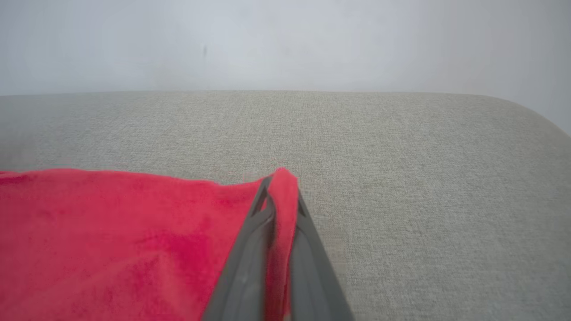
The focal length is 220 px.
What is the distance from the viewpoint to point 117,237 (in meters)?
0.132

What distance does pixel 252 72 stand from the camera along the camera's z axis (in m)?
0.402

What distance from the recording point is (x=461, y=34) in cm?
32.8

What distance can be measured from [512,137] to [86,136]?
0.426 m

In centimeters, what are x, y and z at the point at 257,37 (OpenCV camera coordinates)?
(-4.8, -23.2, 35.8)

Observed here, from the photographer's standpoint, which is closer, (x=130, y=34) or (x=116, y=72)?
(x=130, y=34)

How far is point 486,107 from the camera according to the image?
24.4 centimetres

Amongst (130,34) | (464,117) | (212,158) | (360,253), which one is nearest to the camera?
(360,253)

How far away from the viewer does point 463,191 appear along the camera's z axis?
0.522ft

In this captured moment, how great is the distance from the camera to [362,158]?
0.183 meters

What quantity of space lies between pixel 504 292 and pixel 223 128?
0.239 meters

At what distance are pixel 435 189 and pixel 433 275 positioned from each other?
6.7 centimetres

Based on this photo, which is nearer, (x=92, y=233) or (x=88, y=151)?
(x=92, y=233)

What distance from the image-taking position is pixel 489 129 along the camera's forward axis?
0.694 feet

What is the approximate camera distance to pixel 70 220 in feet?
0.454

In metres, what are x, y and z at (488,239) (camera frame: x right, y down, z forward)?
(0.129, 0.040, 0.135)

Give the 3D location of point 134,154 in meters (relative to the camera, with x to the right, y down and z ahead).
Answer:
(-0.136, -0.020, 0.193)

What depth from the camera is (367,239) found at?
136 millimetres

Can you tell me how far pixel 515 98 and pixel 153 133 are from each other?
0.596 m

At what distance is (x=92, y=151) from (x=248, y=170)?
0.154 meters

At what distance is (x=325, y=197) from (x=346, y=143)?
2.56 inches

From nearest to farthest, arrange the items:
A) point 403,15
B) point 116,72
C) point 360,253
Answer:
point 360,253, point 403,15, point 116,72

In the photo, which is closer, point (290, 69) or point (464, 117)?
point (464, 117)
